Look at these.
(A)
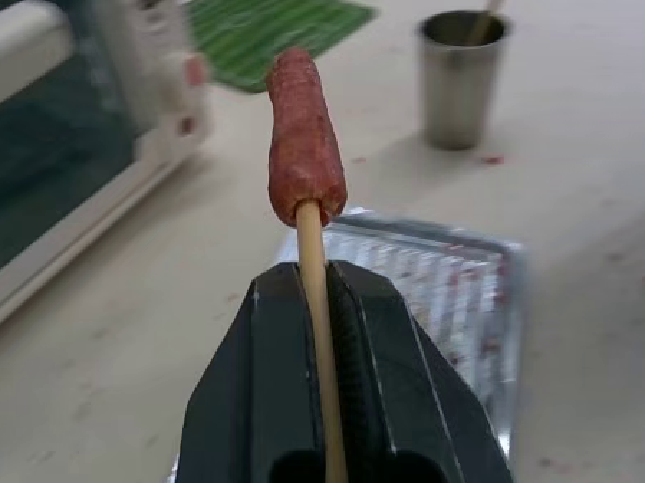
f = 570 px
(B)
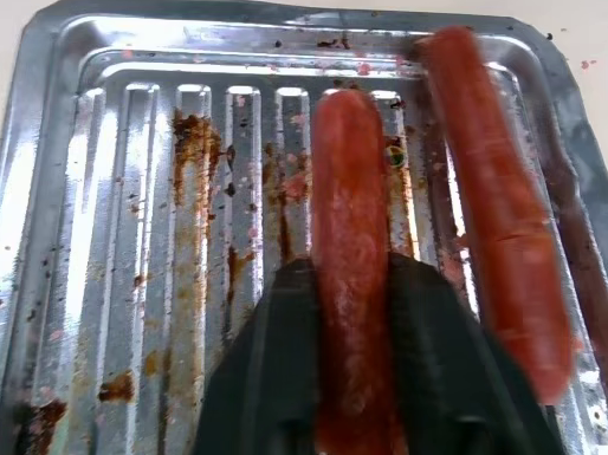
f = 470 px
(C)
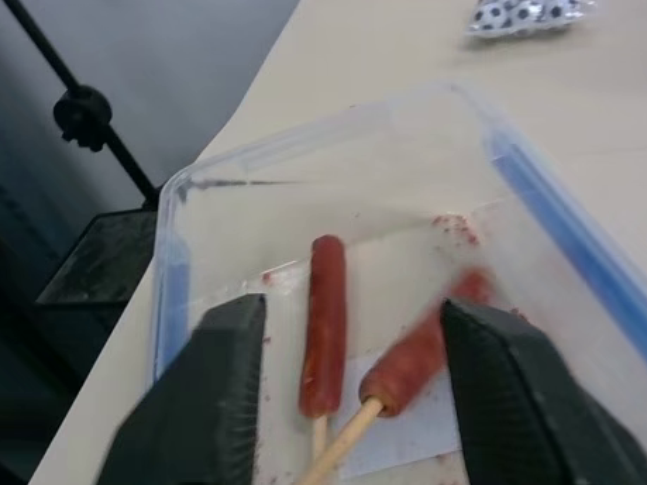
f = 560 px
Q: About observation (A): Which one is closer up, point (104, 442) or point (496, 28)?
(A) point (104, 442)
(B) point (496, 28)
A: A
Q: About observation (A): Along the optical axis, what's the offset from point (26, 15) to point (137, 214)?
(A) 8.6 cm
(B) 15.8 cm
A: B
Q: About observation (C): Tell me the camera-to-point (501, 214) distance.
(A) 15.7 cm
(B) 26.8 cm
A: B
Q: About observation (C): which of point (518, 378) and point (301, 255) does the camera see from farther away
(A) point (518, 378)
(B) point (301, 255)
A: B
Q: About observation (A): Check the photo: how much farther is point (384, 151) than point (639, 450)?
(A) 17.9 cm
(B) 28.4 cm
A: A
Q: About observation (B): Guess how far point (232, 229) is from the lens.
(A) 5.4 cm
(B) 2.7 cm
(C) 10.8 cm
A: C
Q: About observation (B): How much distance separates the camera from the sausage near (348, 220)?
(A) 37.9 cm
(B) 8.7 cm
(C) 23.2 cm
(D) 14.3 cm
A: B
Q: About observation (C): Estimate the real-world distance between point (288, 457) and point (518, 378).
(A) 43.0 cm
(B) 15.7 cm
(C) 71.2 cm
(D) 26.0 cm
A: B
